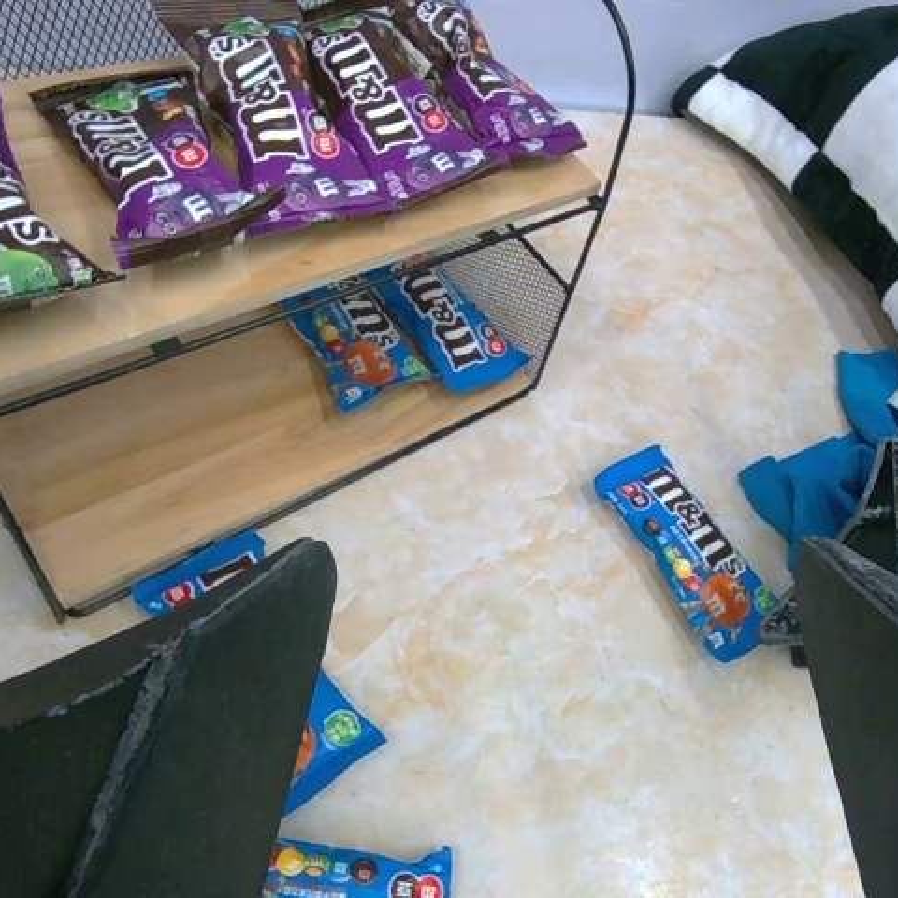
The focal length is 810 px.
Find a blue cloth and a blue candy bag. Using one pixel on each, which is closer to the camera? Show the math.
Blue cloth: at (805, 487), depth ≈ 53.6 cm
Blue candy bag: at (717, 588), depth ≈ 46.2 cm
Depths: 46.2 < 53.6
Closer to the camera: blue candy bag
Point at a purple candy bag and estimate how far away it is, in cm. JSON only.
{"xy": [420, 150], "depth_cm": 35.3}
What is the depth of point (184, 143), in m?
0.289
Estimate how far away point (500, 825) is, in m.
0.382
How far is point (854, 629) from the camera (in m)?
0.119
